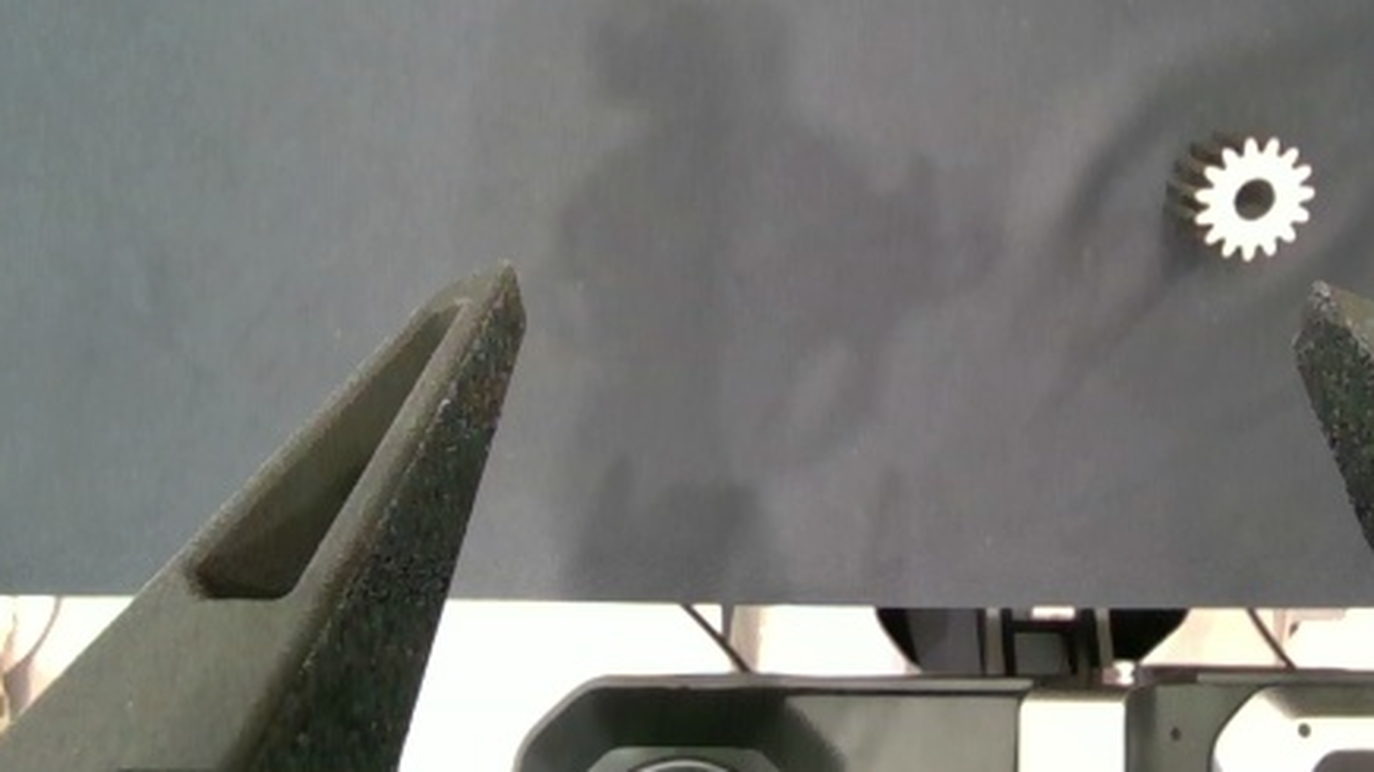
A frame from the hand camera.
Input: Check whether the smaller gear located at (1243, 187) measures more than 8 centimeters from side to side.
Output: nope
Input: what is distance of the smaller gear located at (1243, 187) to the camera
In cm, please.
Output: 35.7 centimeters
